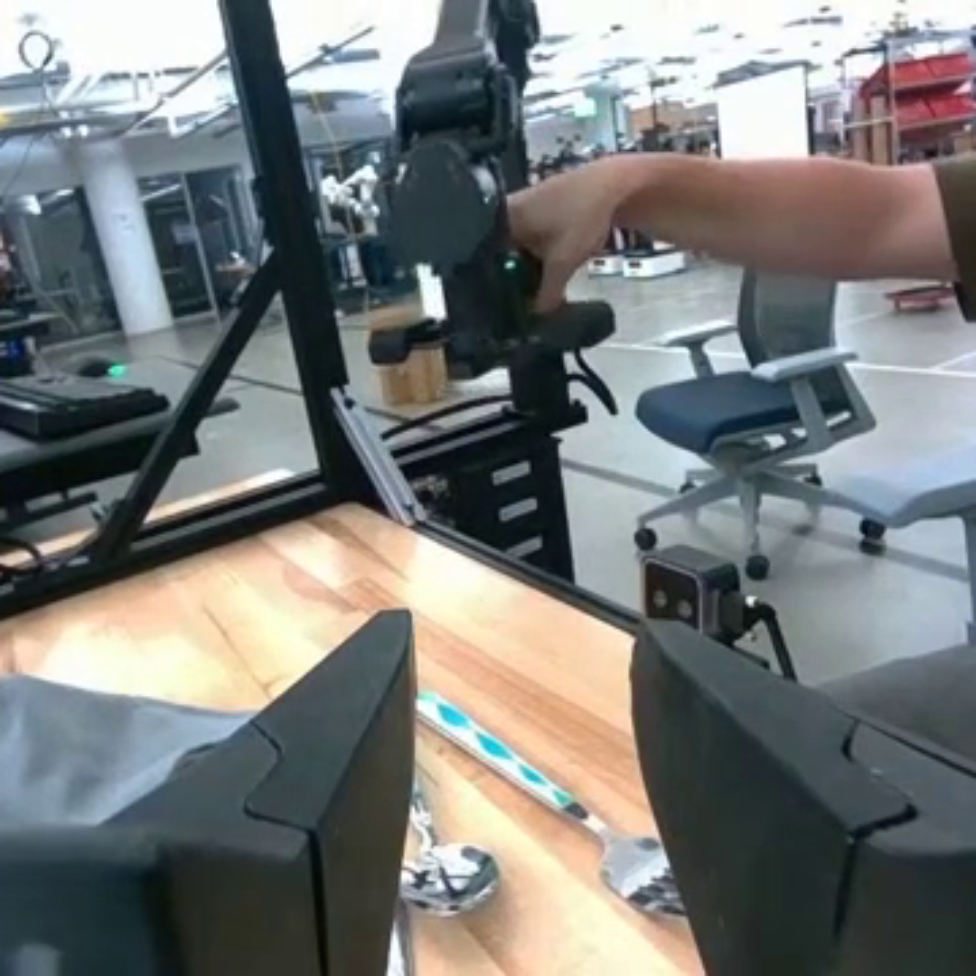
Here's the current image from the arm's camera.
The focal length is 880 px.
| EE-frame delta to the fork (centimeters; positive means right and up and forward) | [+6.1, -19.0, +16.8] |
